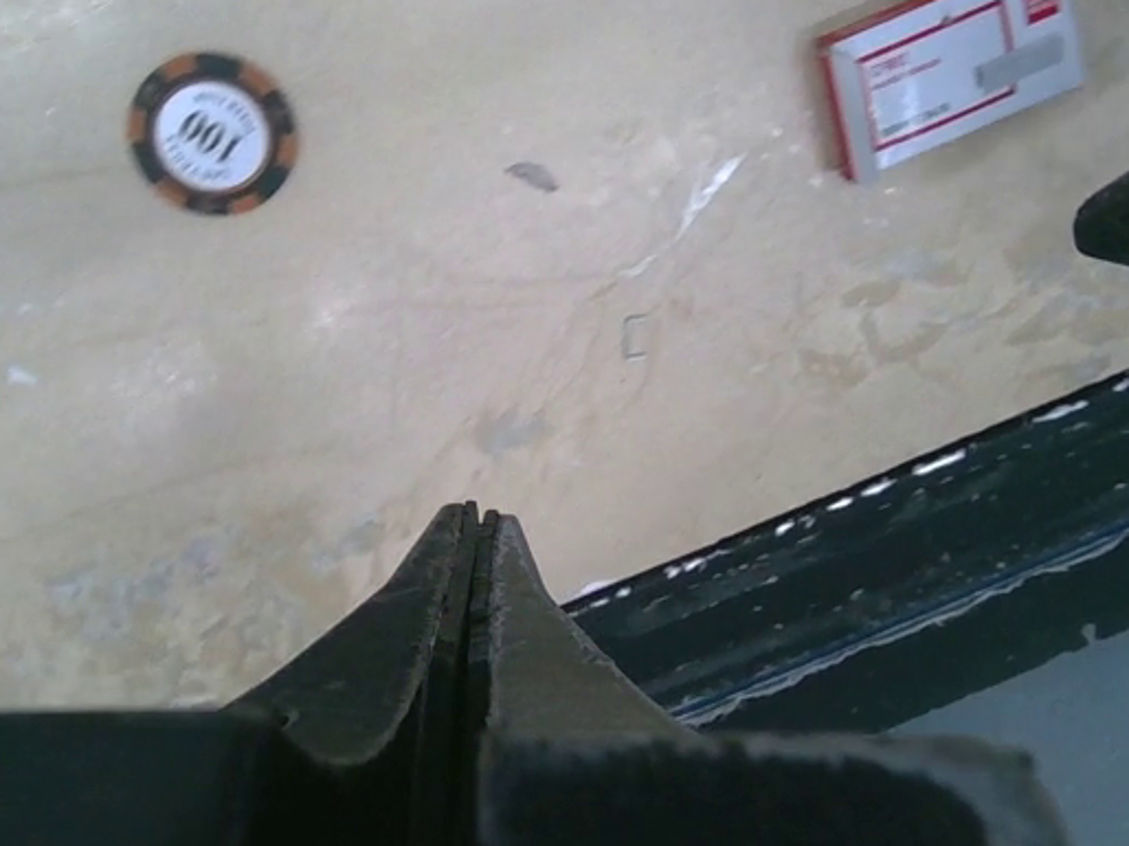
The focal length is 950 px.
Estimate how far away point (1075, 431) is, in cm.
32.5
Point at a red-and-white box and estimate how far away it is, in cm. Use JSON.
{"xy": [965, 53], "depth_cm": 25.2}
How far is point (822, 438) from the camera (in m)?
0.310
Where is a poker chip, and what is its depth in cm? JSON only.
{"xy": [209, 110], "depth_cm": 23.0}
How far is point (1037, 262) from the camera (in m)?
0.297
